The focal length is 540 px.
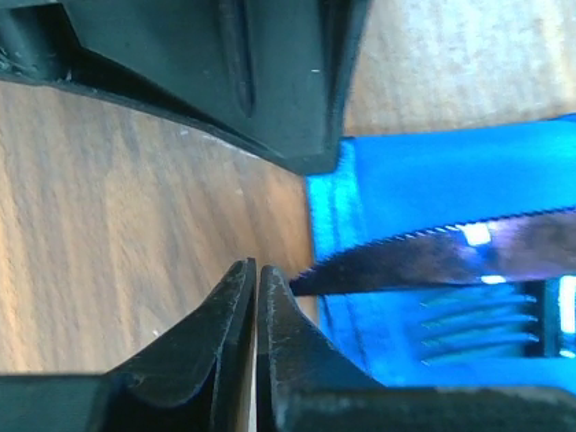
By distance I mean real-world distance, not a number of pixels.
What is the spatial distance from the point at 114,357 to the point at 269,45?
121 millimetres

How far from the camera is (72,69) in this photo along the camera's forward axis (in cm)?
10.2

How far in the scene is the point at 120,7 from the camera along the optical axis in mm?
99

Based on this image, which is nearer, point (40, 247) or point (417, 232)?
point (417, 232)

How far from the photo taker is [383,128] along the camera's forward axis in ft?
0.519

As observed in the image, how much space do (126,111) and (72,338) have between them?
0.078 metres

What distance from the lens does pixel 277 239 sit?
16.8 cm

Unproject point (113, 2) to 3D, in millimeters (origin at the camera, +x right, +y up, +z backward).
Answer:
(-33, 40, -98)

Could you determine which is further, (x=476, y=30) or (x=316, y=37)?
(x=476, y=30)

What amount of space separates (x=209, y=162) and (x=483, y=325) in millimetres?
93

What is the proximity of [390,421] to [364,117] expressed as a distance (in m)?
0.133

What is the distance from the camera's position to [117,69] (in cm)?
11.0

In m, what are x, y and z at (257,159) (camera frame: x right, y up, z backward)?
(-0.009, 0.017, -0.163)

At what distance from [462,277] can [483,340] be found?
0.019 metres

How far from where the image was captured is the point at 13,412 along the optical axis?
1.29 inches

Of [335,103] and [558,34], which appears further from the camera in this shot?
[558,34]

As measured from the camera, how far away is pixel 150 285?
17.4 cm

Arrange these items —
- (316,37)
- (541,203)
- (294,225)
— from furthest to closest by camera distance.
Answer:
(294,225) > (541,203) > (316,37)

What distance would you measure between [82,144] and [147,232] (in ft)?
0.112

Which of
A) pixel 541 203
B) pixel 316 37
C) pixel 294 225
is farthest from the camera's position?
pixel 294 225

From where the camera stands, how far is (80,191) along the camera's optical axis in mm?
169

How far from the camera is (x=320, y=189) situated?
156mm

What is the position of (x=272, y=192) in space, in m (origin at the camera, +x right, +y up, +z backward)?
(-0.005, 0.007, -0.165)
